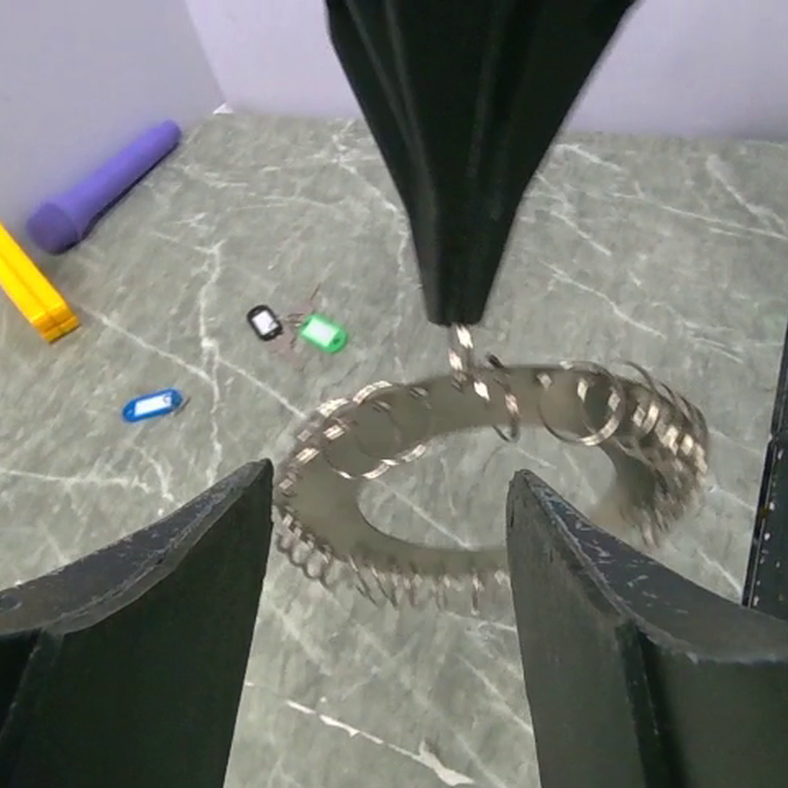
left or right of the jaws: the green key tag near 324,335 Compared with the jaws, the green key tag near 324,335 is off to the left.
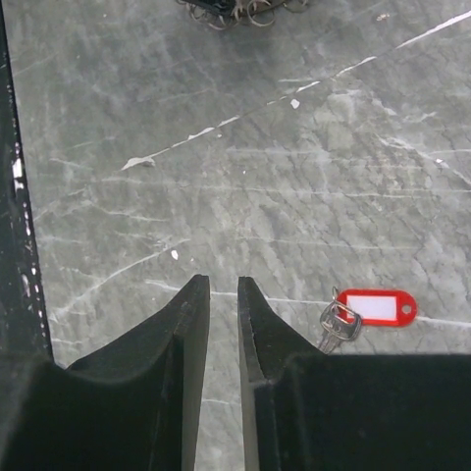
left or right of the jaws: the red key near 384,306 Compared with the jaws, the red key near 384,306 is off to the right.
